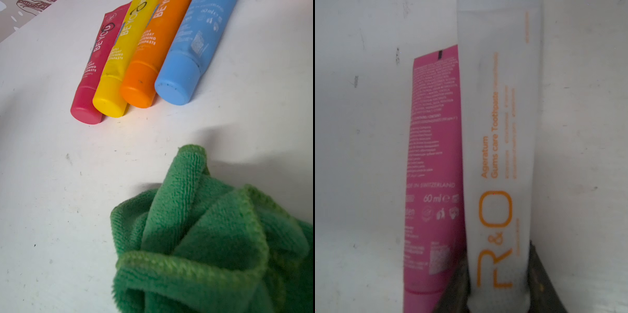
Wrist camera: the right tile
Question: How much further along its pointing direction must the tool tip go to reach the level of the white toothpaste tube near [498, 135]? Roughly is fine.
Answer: 2cm

